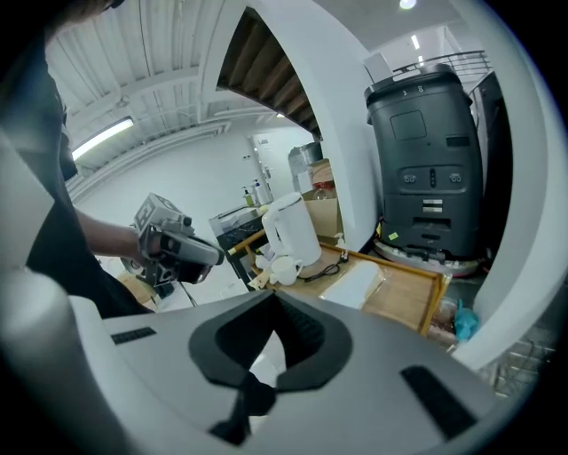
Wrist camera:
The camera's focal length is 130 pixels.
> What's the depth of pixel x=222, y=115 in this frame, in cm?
About 203 centimeters.
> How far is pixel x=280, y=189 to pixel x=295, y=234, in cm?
roughly 311 centimeters
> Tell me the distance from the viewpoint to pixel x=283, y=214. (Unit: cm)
Pixel x=283, y=214 sits about 43 centimeters away.
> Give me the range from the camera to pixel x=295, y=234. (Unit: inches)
I'd estimate 18 inches.
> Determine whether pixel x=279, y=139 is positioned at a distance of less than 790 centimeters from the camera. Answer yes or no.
Yes
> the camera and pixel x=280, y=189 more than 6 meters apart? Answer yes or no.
No
